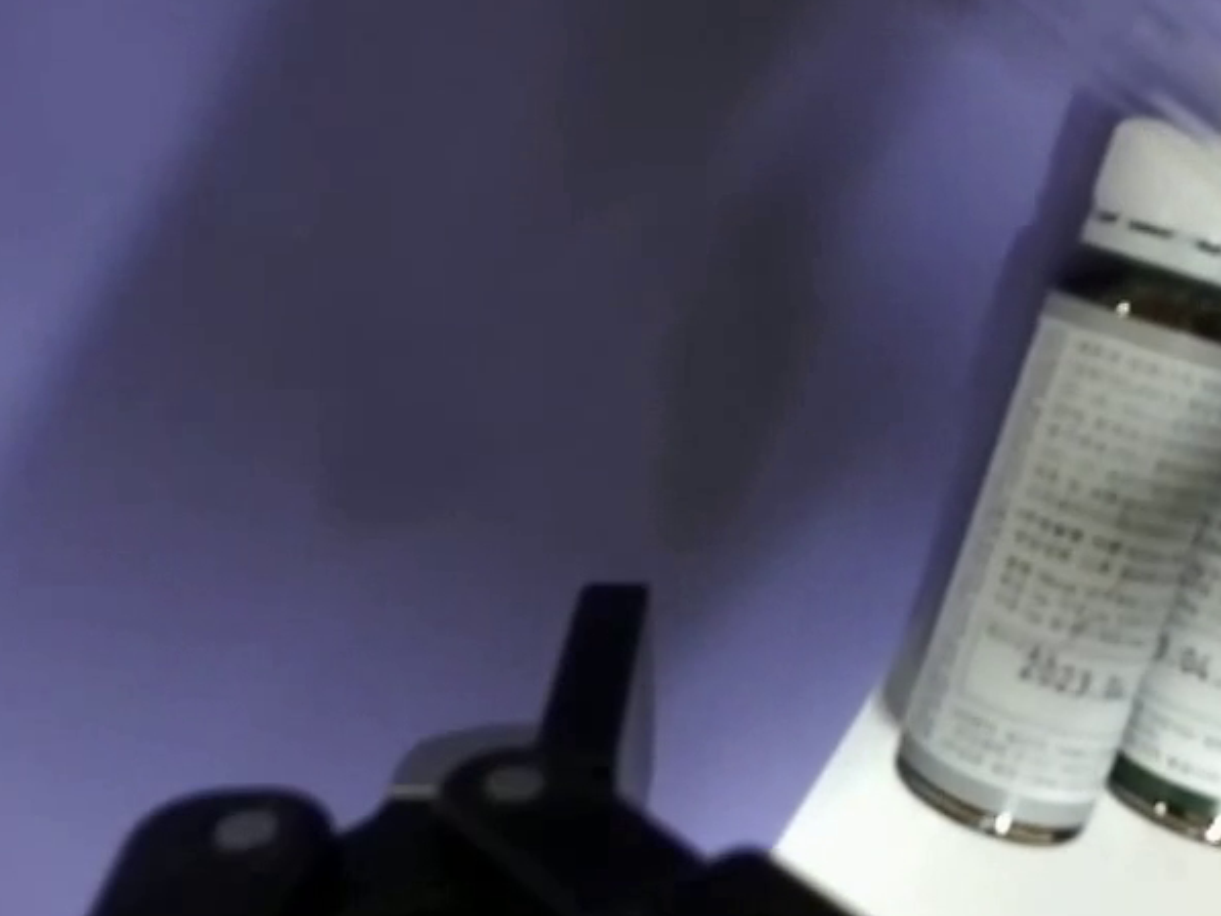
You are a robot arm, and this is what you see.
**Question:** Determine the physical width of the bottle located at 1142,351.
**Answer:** 0.024 m.

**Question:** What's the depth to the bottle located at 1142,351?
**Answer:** 0.165 m.

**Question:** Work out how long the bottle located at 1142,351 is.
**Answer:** 0.083 m.

